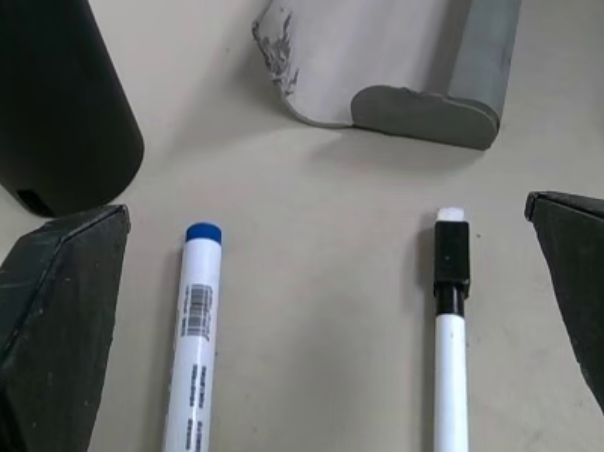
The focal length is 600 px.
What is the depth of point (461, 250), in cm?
18.5
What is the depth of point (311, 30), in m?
0.254
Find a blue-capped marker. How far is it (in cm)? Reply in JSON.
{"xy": [193, 333], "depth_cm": 17.8}
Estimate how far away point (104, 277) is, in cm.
9.1
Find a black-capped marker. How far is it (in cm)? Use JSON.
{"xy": [446, 333], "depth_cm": 17.3}
